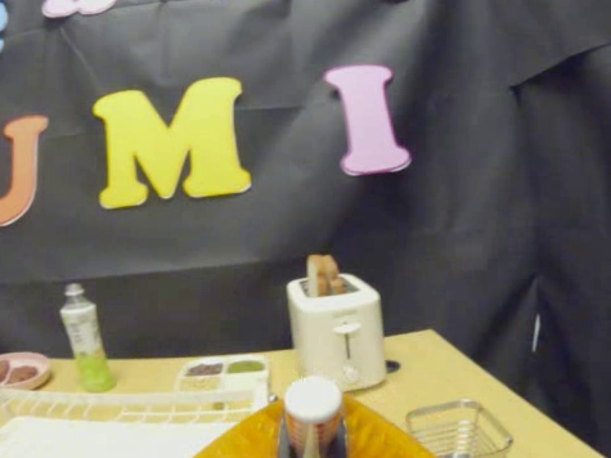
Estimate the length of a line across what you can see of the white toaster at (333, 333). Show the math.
Actual span ≈ 13.1 cm
Opposite edges: (292, 337), (382, 329)
Span in the image = √((382 − 292)² + (337 − 329)²) = 90 px
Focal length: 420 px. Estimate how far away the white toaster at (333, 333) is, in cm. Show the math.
Distance from the camera = focal length × actual span ÷ span in the image = 420 × 13.1 ÷ 90 = 61.1 cm
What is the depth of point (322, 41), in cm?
93.3
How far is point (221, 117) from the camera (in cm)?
89.1
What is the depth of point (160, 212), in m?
0.864
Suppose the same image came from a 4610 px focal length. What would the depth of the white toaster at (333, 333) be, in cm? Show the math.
Distance from the camera = focal length × actual span ÷ span in the image = 4610 × 13.1 ÷ 90 = 671.0 cm
